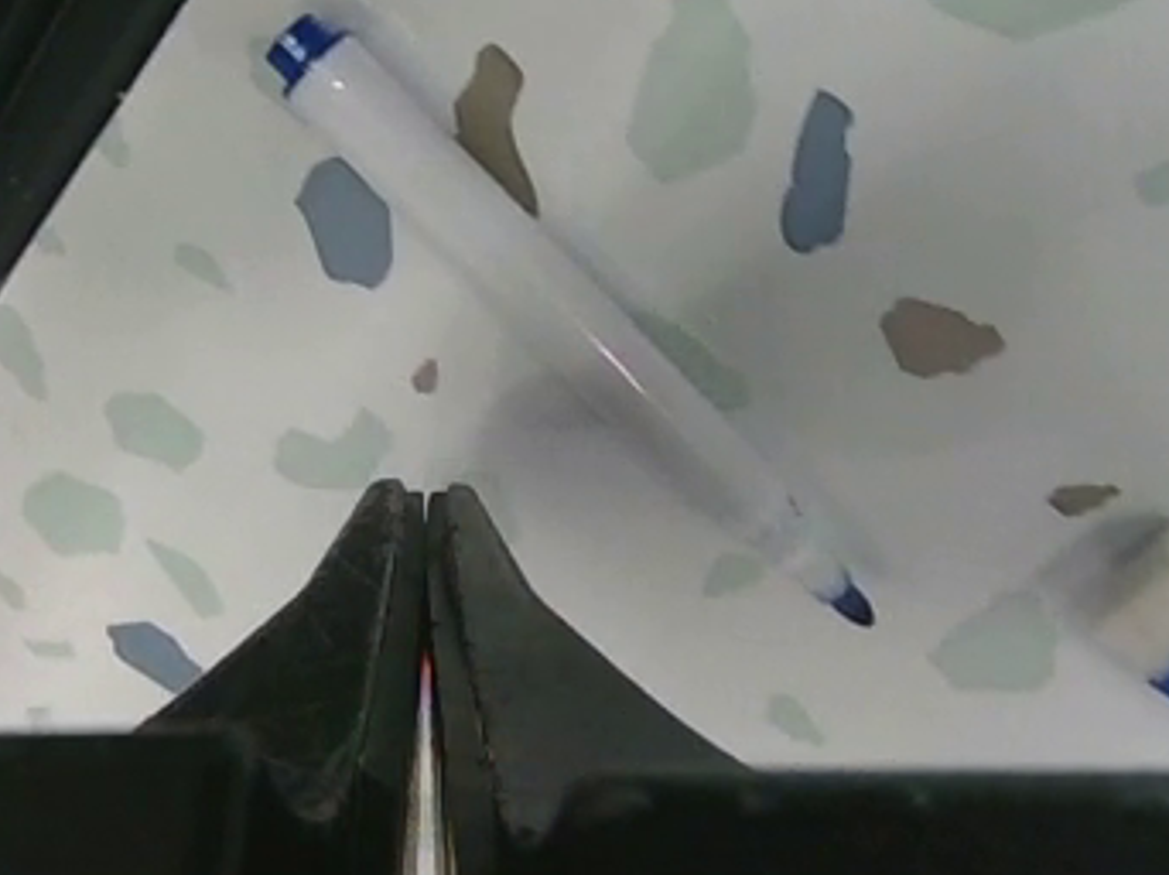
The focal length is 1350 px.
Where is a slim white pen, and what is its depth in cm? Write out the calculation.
Pixel: (548, 299)
Endpoints: (282, 35), (870, 622)
Apparent span = sqrt((870 - 282)**2 + (622 - 35)**2) = 831 px
Real span ~ 8.9 cm
Distance from the camera = focal length * real span / apparent span = 1350 * 8.9 / 831 = 14.5 cm
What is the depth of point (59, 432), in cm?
19.4
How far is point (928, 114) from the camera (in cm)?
12.2
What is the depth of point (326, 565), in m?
0.115
